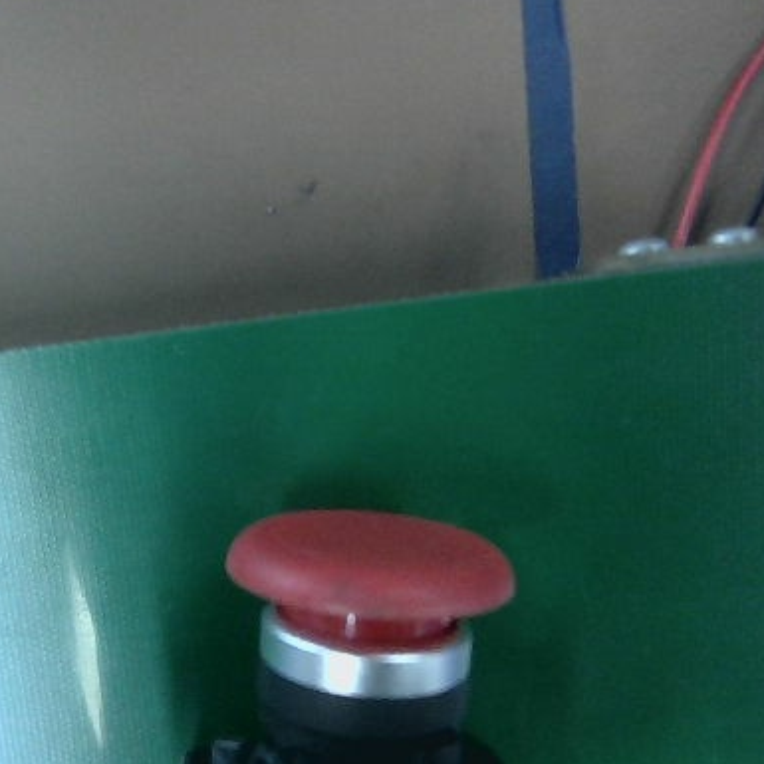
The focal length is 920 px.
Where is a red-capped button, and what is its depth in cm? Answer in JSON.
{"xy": [356, 578], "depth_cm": 13.1}
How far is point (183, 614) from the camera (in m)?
0.153
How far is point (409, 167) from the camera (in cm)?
21.3
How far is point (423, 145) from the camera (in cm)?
21.3
